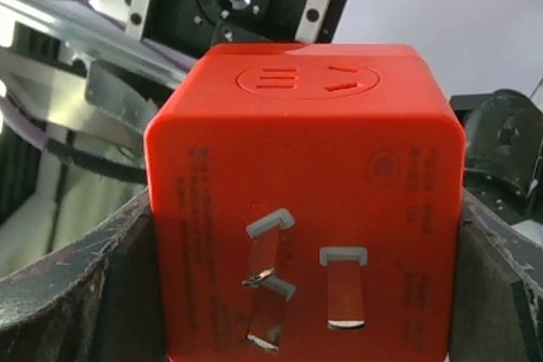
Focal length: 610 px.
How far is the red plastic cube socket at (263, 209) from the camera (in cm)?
11.3
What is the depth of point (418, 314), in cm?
12.1
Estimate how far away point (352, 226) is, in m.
0.12
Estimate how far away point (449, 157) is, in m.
0.11
